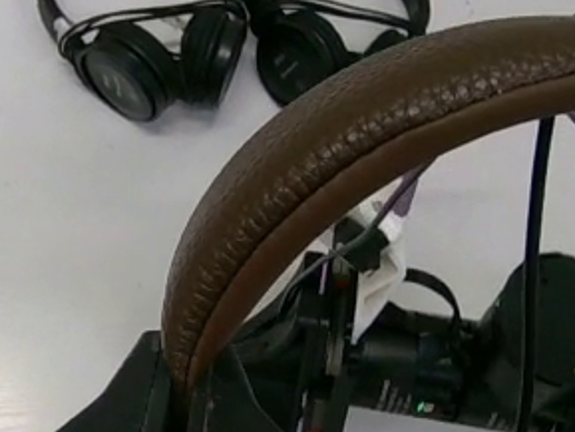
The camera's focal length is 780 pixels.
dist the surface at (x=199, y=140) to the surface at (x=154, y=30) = 3.3in
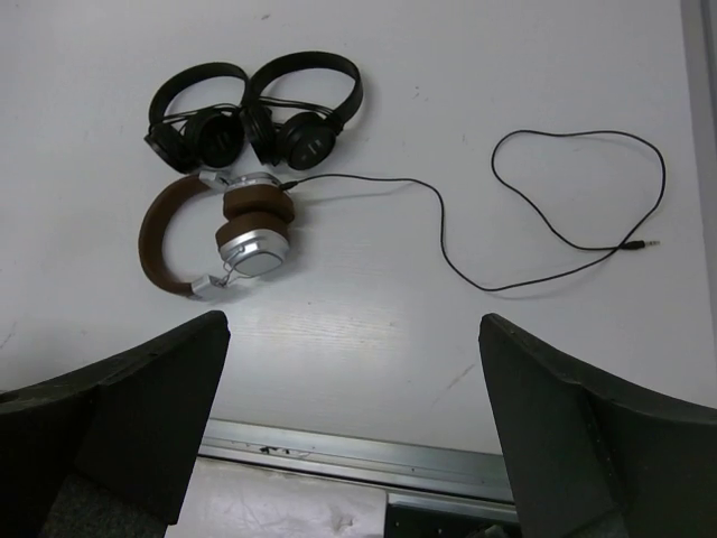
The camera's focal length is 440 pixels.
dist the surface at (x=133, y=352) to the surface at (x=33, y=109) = 31.8in
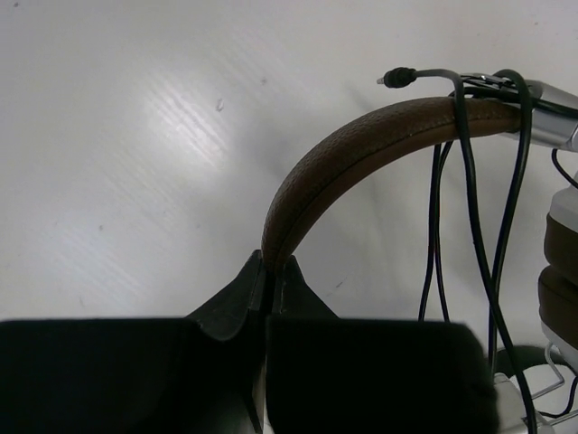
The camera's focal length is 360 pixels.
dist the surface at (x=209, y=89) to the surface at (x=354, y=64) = 3.9in
